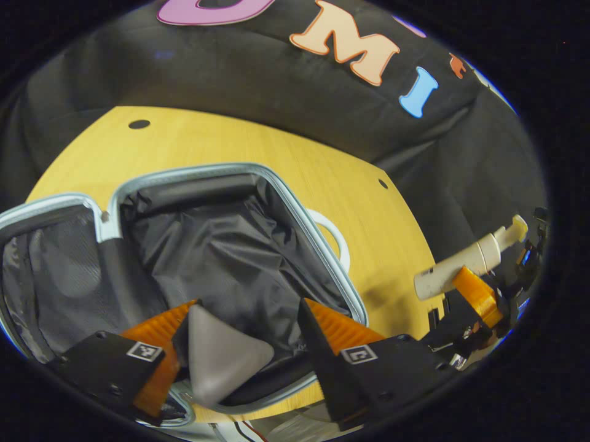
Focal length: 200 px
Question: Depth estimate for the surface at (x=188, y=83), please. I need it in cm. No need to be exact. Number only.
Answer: 33

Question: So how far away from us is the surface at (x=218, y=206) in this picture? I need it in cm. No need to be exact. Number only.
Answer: 27

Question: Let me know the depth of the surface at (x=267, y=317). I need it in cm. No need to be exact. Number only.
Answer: 22

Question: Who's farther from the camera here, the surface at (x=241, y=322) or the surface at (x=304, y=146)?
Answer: surface at (x=304, y=146)

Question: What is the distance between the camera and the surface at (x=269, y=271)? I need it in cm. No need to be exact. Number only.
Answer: 26

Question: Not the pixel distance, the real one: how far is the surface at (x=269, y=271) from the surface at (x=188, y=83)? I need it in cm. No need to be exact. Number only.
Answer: 53

